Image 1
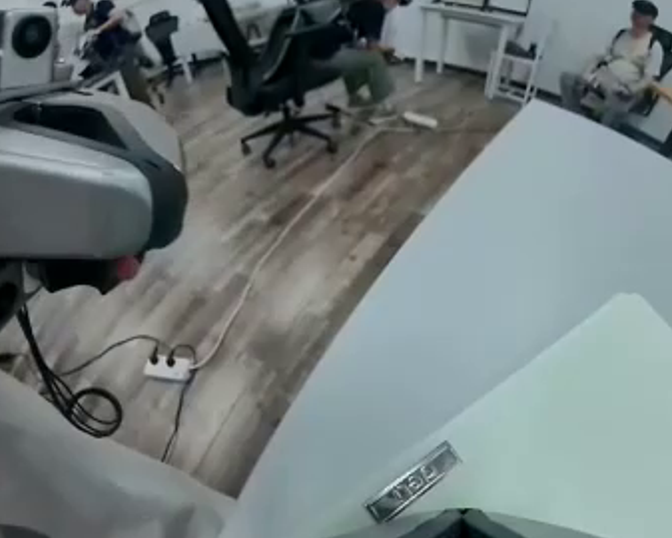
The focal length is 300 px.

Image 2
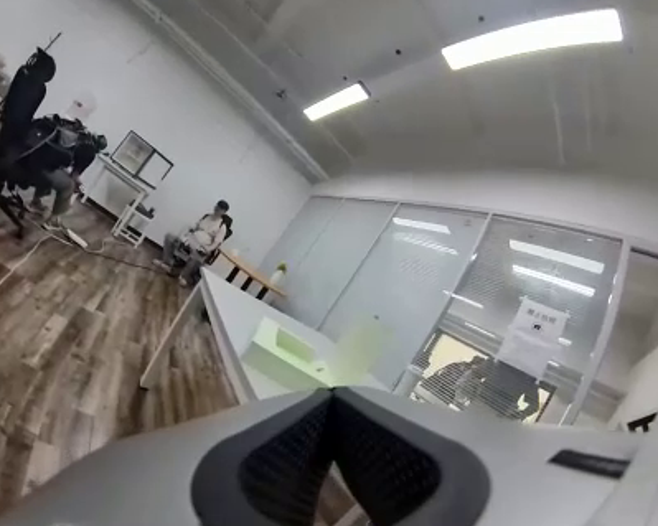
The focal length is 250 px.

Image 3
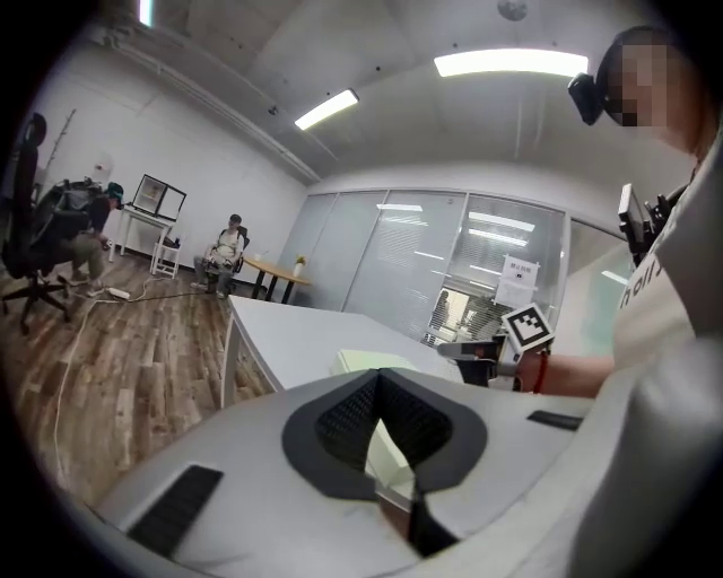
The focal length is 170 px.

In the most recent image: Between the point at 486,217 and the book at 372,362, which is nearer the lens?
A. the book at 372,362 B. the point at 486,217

A

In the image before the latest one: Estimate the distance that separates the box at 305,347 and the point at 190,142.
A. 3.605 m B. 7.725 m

A

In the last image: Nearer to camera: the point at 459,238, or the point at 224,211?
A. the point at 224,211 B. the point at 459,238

B

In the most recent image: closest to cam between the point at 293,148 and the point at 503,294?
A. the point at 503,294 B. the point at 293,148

A

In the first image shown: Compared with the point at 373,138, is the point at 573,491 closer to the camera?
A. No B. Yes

B

